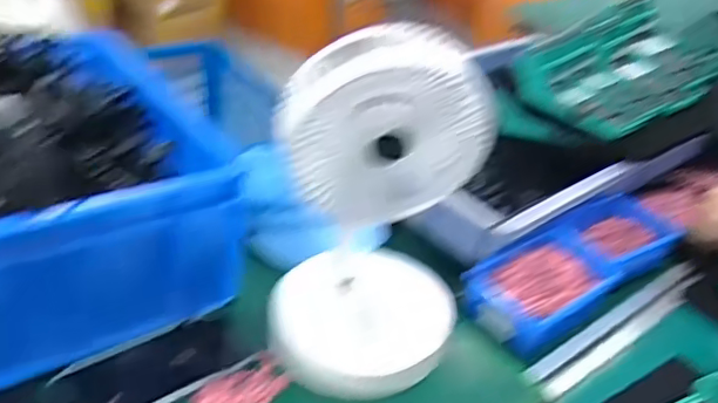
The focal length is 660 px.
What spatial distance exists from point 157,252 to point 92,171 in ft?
0.287

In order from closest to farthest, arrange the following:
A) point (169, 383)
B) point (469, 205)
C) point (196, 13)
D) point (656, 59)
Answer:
1. point (169, 383)
2. point (469, 205)
3. point (656, 59)
4. point (196, 13)

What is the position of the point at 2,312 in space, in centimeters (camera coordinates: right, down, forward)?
(-26.8, 8.3, 50.0)

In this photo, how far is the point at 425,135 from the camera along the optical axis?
52.8cm

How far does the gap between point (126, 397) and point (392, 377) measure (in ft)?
0.713

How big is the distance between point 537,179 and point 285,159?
0.472 m

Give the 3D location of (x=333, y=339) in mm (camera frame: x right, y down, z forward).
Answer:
(-22, 123, 592)

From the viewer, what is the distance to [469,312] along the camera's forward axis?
2.176 feet

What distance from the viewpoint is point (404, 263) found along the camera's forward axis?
0.667m

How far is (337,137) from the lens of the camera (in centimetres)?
53.7

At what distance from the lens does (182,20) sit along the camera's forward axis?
2.499 m

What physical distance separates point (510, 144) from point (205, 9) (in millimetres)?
1861

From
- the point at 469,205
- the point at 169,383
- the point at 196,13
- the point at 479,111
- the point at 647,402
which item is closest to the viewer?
the point at 479,111

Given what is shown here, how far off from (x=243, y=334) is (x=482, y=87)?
31.0 centimetres

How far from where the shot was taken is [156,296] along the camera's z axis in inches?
22.69

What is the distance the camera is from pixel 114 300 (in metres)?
0.552

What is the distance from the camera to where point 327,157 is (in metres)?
0.544

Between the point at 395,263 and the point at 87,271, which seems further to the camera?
the point at 395,263

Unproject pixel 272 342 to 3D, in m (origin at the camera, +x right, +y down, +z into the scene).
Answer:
(-0.077, 0.125, 0.590)

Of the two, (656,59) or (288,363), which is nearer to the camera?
(288,363)

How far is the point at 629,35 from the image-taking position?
0.976 meters

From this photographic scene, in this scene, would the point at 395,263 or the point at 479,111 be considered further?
the point at 395,263

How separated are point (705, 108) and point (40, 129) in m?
0.867
